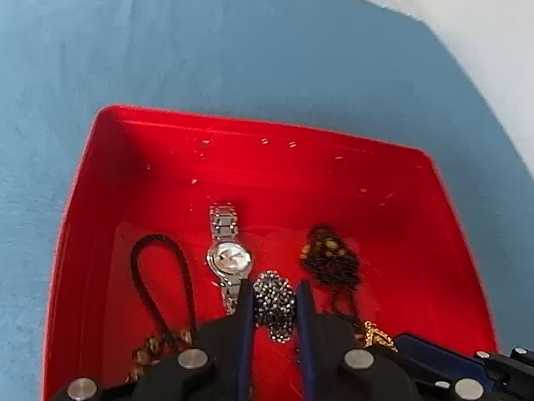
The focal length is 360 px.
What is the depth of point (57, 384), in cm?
12.3
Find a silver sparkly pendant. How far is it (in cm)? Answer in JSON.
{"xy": [274, 299], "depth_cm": 12.4}
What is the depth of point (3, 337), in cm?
16.4
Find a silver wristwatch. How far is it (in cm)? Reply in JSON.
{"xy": [229, 260], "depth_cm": 23.3}
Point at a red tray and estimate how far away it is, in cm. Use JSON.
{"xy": [154, 170], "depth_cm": 25.5}
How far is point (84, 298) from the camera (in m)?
0.181
